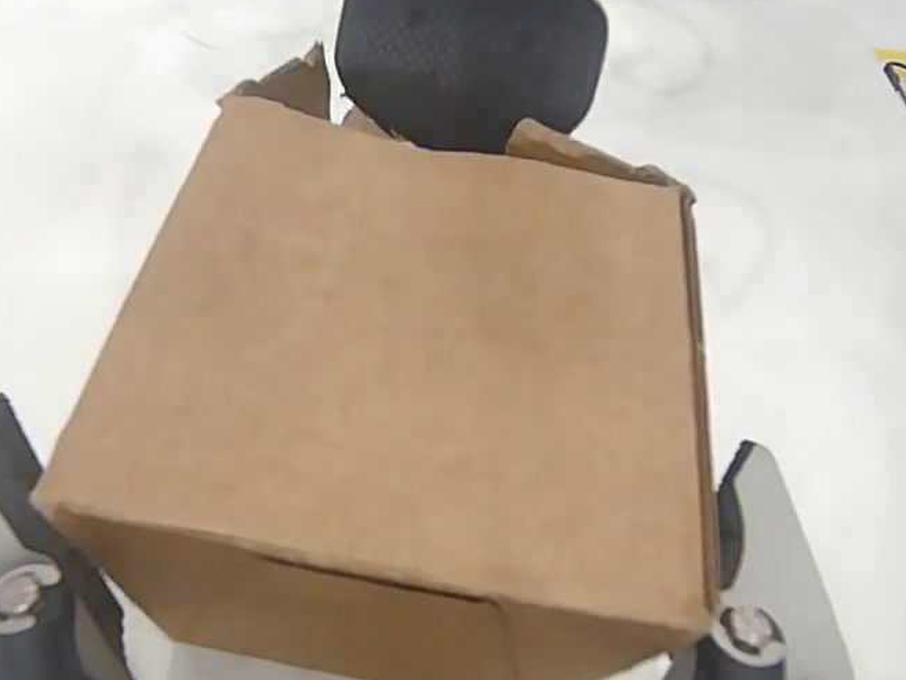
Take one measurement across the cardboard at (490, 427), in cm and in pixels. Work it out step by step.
True size ≈ 8.2 cm
Endpoints: (126, 303), (712, 504)
Size in pixels = sqrt((712 - 126)^2 + (504 - 303)^2) = 620 px
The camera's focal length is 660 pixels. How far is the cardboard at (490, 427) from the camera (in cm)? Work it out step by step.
Distance from the camera = focal length * true size / size in pixels = 660 * 8.2 / 620 = 8.7 cm
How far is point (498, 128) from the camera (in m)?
0.144
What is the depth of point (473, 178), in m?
0.108
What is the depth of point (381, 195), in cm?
10.4
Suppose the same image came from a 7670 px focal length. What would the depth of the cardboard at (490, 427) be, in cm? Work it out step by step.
Distance from the camera = focal length * true size / size in pixels = 7670 * 8.2 / 620 = 101.4 cm
